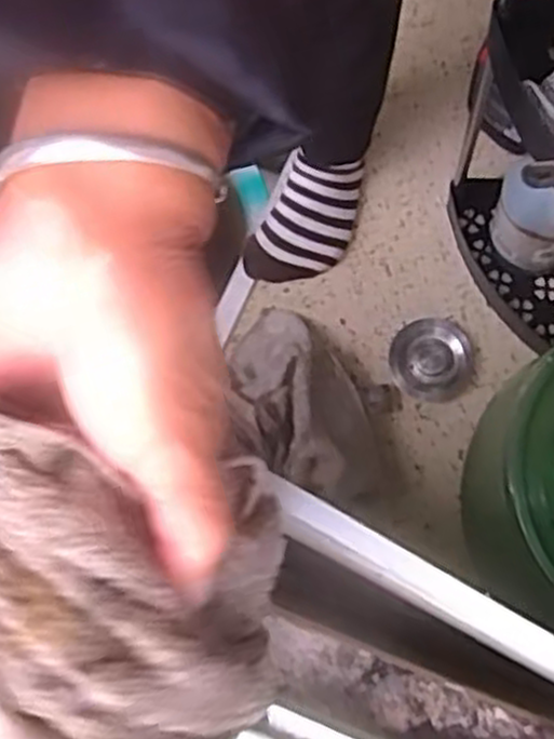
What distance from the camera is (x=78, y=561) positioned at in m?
0.235

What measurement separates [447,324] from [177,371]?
63.4cm

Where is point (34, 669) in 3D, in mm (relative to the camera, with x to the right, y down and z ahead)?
(-58, 72, 238)

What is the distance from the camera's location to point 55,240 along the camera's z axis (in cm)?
22.7

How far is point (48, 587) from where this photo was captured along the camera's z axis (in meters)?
0.238

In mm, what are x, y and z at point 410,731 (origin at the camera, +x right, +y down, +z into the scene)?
(63, 156, 399)

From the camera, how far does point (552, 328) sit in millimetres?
829

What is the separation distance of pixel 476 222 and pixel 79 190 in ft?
2.287

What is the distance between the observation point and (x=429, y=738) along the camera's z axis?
0.396 m

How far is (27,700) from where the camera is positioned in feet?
0.789

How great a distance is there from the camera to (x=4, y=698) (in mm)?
238

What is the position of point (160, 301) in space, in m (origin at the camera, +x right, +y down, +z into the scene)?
(-0.029, -0.019, 0.226)

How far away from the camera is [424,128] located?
89.9 centimetres

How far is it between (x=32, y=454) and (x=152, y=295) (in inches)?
2.11

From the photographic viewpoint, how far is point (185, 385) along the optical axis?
228mm
